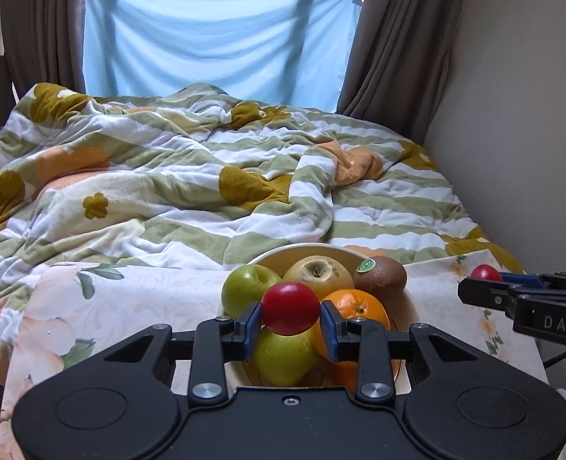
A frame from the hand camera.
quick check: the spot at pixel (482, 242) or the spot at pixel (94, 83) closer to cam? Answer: the spot at pixel (482, 242)
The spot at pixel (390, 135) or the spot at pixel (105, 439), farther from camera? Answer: the spot at pixel (390, 135)
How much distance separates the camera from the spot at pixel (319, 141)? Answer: about 85.6 centimeters
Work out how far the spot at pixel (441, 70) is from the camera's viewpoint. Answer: about 95.5 centimeters
